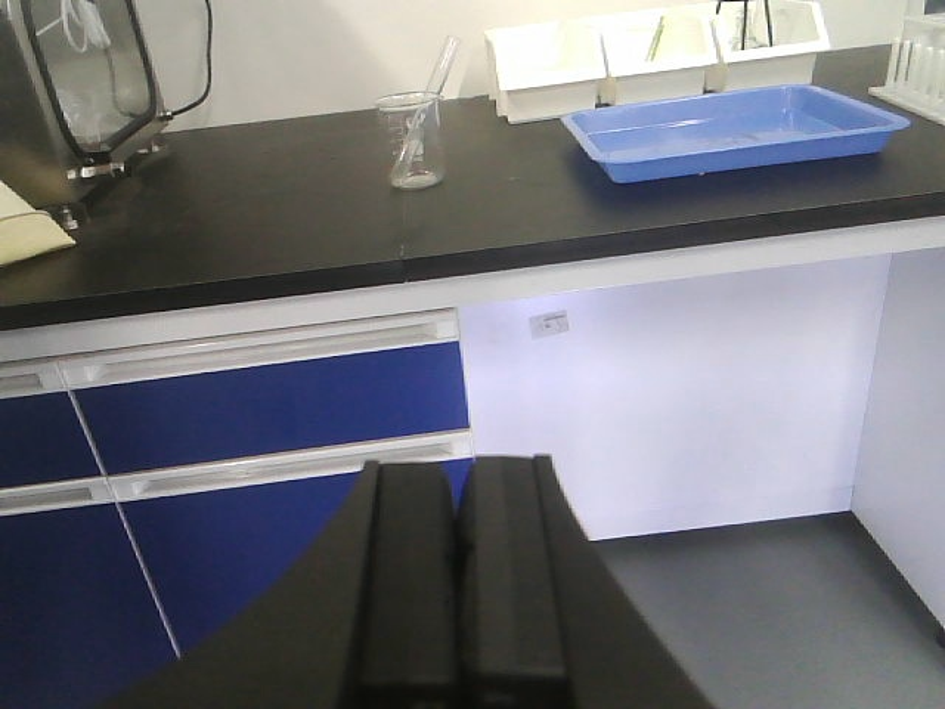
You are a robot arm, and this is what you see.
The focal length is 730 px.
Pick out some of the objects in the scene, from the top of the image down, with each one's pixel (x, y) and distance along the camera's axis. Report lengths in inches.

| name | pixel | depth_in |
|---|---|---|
| white plastic bin | [799, 30] | 43.8 |
| white plastic bin | [656, 53] | 44.6 |
| white plastic bin | [550, 70] | 49.5 |
| gray metal machine | [80, 96] | 36.1 |
| clear glass beaker | [411, 121] | 32.6 |
| blue plastic tray | [775, 124] | 38.0 |
| blue drawer cabinet | [170, 421] | 29.9 |
| blue drawer cabinet | [42, 437] | 29.8 |
| blue drawer cabinet | [207, 556] | 32.8 |
| blue drawer cabinet | [80, 622] | 34.1 |

